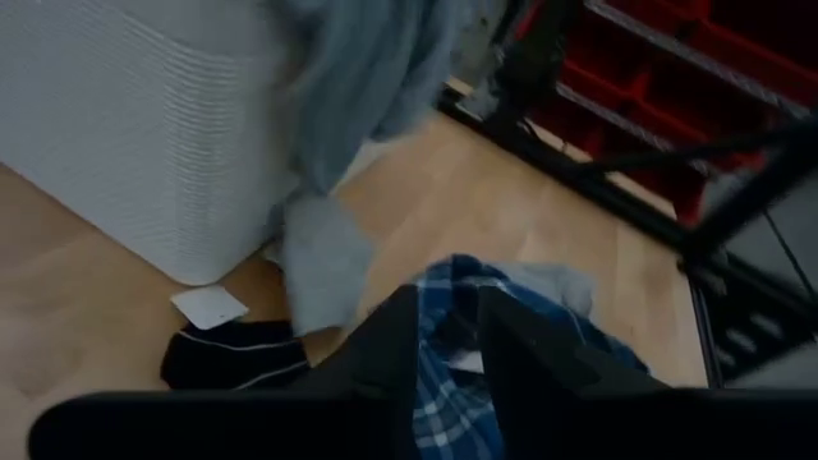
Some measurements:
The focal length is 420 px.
Operator: In the wrist-mounted camera's picture, how far above or below the tool's aim does the cloth @ <239, 355> appear?
Robot: 4.5 in down
Operator: Determine the axial distance between the fingertips and the cloth @ <239, 355>.
Robot: about 5.2 in
Operator: Give me the side offset to the cloth @ <239, 355>, measured from the fingertips.
Robot: 4.9 in left
